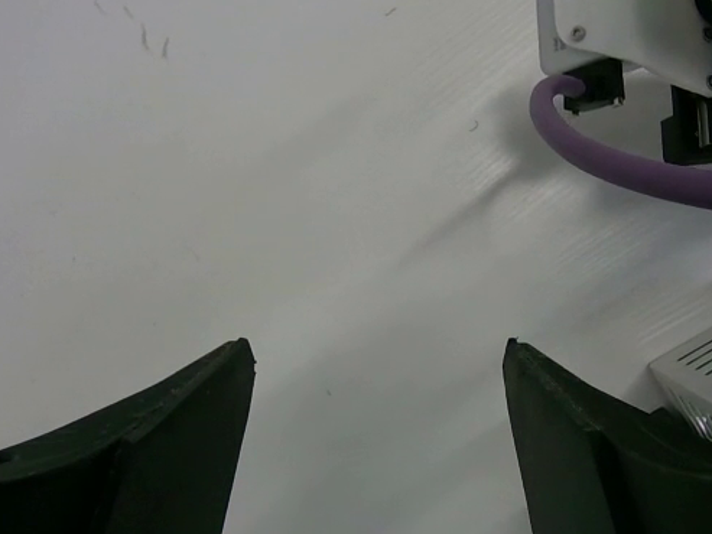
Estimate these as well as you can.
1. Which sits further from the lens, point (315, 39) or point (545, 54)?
The farther one is point (315, 39).
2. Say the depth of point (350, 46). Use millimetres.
Around 374 mm.
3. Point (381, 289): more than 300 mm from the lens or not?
Yep.
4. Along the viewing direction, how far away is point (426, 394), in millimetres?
It's about 374 mm away.
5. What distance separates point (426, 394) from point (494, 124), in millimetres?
Around 182 mm, point to point.
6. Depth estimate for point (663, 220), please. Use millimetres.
339 mm.
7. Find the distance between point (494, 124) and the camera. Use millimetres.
That's 358 mm.
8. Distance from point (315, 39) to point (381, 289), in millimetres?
That's roughly 170 mm.
